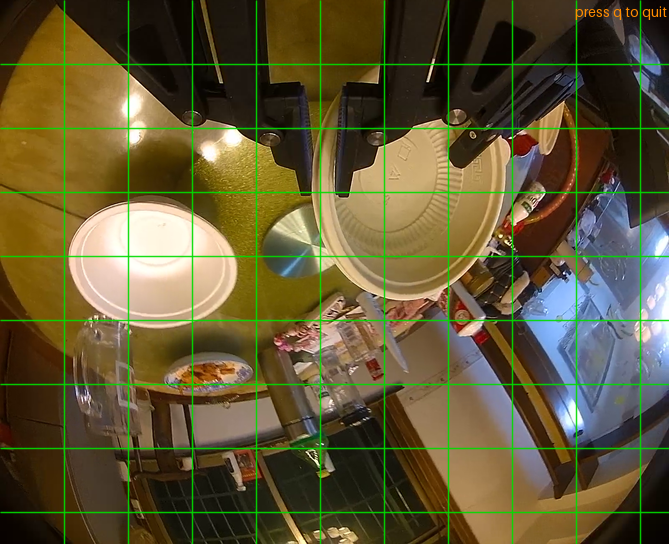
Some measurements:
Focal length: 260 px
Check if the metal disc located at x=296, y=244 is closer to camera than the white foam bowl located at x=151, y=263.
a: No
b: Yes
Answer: a
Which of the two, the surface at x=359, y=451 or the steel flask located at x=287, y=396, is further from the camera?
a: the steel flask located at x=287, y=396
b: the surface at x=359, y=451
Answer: b
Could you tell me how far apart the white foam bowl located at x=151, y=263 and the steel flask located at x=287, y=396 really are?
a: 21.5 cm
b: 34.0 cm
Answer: b
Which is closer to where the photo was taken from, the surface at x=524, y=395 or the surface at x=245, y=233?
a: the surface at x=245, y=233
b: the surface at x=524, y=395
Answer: a
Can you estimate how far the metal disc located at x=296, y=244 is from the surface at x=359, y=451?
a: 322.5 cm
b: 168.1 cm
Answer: b
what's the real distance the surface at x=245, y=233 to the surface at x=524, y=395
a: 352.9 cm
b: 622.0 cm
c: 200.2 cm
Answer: c
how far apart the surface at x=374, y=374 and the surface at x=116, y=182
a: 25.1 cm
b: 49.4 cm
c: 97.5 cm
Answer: b
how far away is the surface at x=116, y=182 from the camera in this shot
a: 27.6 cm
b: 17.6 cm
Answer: b
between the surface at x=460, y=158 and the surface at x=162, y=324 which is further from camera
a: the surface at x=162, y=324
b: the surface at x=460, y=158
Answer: a
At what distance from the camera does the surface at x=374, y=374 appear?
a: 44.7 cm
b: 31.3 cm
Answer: a
